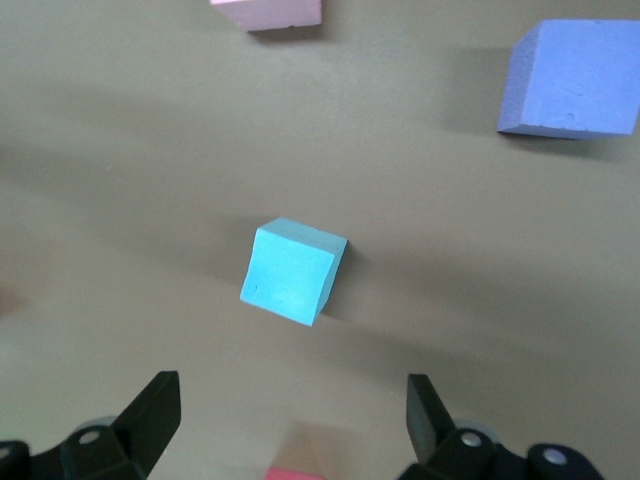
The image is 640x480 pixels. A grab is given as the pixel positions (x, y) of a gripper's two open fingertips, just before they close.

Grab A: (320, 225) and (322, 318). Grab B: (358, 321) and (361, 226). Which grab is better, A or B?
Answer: A

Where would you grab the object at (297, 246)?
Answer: [[247, 248], [349, 282]]

